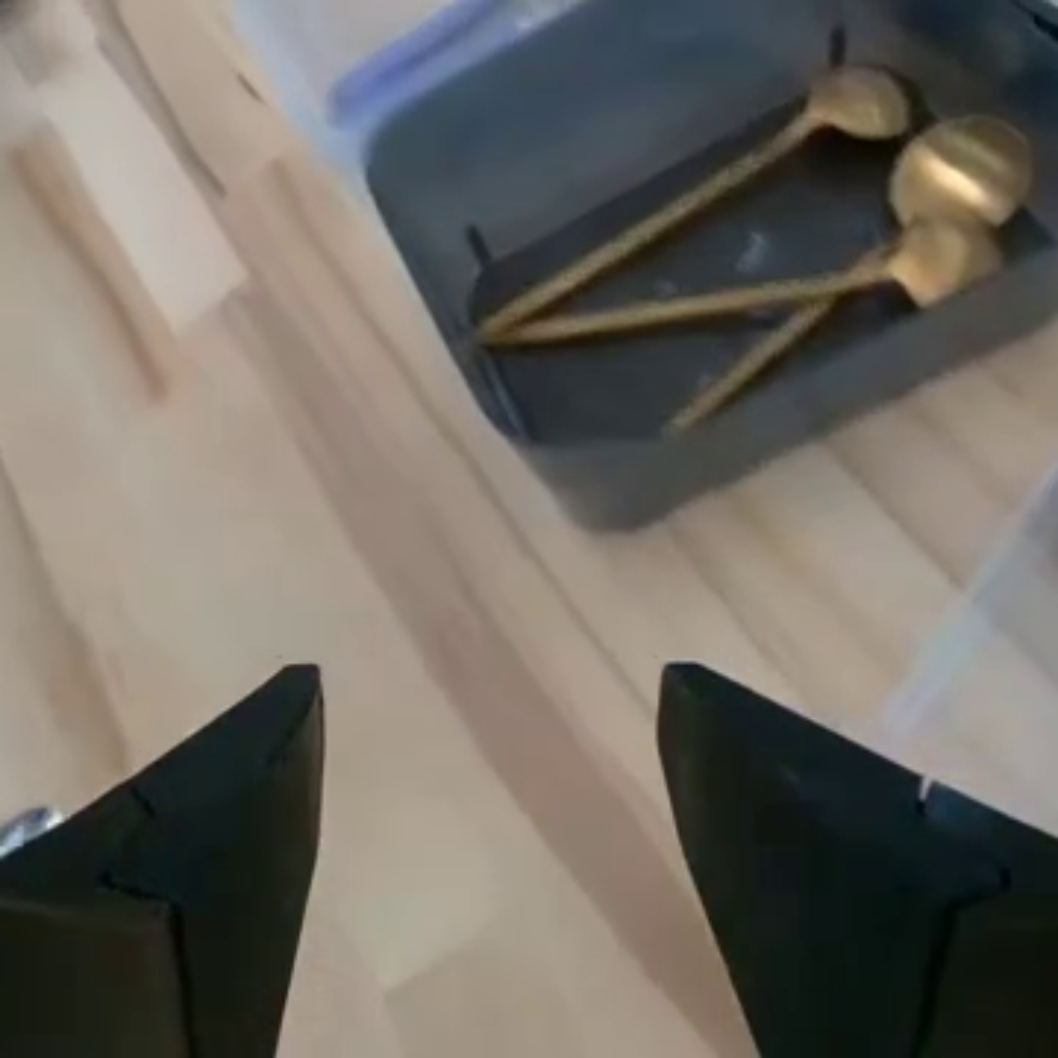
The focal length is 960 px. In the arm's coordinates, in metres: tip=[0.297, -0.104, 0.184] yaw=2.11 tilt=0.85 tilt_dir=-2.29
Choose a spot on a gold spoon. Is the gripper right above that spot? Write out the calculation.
Gold spoon: at (856, 98)
Spot straight below the gripper: (673, 869)
Gap right in the picture ≈ 0.093 m
Gap up in the picture ≈ 0.252 m
Picture right, in the arm's axes = (cos(yaw), sin(yaw)) = (cos(2.11), sin(2.11)) = (-0.513, 0.858)
Picture up, in the arm's axes = (-sin(yaw), cos(yaw)) = (-0.858, -0.513)
Move = gap right * picture right + gap up * picture up = 0.093 * (-0.513, 0.858) + 0.252 * (-0.858, -0.513) = (-0.264, -0.049) m
Target = tip + move = (0.297, -0.104) + (-0.264, -0.049) = (0.033, -0.153) m
Length of the move = sqrt((-0.264)^2 + (-0.049)^2) = 0.269 m
Lined up (within 0.02 m)? 0.269 >= 0.02, so no
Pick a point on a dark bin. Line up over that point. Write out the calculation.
Dark bin: at (636, 92)
Spot straight below the gripper: (673, 869)
Gap right in the picture ≈ 0.020 m, after correcting for the viewing angle (in raw pixels, the point is left of the landing spot)
Gap up in the picture ≈ 0.234 m
Picture right, in the arm's axes = (cos(yaw), sin(yaw)) = (cos(2.11), sin(2.11)) = (-0.513, 0.858)
Picture up, in the arm's axes = (-sin(yaw), cos(yaw)) = (-0.858, -0.513)
Move = gap right * picture right + gap up * picture up = 0.020 * (-0.513, 0.858) + 0.234 * (-0.858, -0.513) = (-0.211, -0.103) m
Target = tip + move = (0.297, -0.104) + (-0.211, -0.103) = (0.086, -0.207) m
Length of the move = sqrt((-0.211)^2 + (-0.103)^2) = 0.235 m
Lined up to begin with (within 0.02 m)? 0.235 >= 0.02, so no
